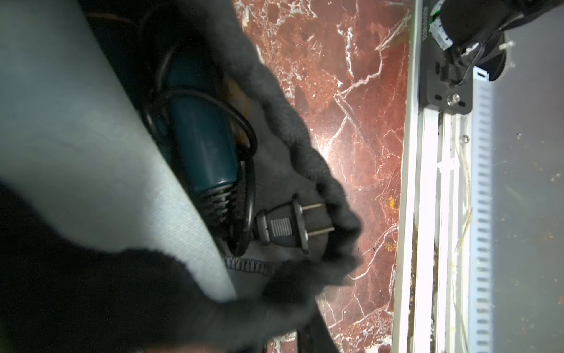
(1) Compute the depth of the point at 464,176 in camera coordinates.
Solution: around 9.8in
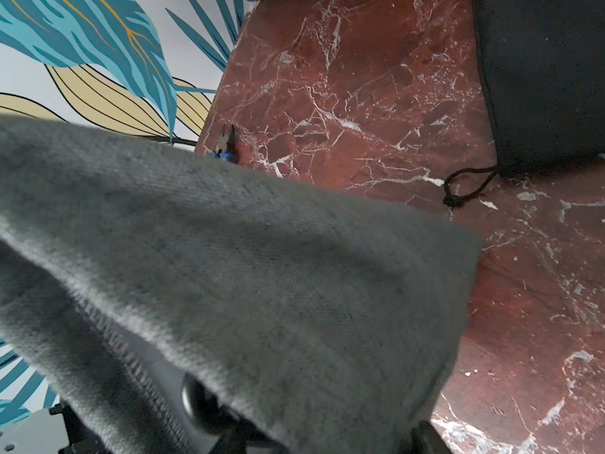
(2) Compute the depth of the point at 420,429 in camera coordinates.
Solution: around 3.3in
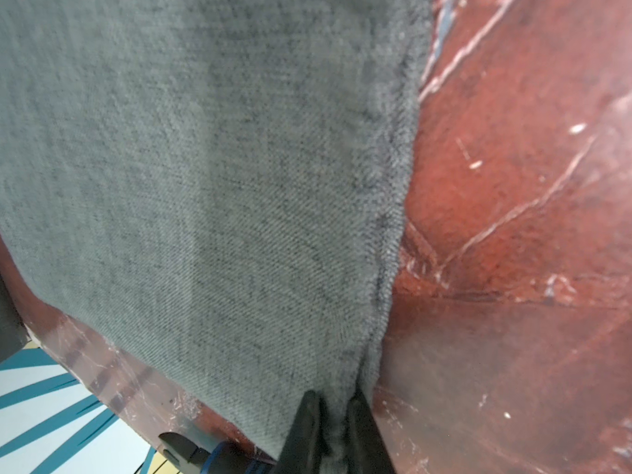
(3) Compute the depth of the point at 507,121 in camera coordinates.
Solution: around 2.3in
